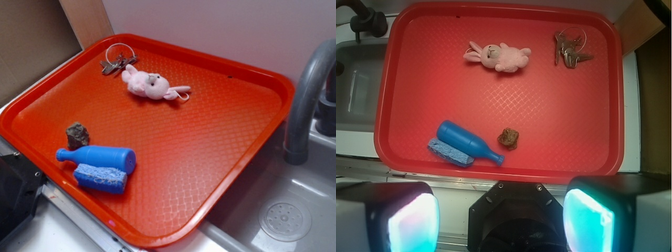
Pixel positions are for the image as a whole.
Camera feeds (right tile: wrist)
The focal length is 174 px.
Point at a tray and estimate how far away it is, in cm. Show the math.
Location: (567, 137)
Edge pixels: (381, 83), (623, 100)
Apparent size = √((623 - 381)² + (100 - 83)²) = 243 px
Actual size ≈ 41.4 cm
Distance = focal length × actual size / apparent size = 174 × 41.4 / 243 = 29.6 cm
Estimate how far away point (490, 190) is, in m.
0.274
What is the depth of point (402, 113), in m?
0.296
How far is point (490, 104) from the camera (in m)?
0.297
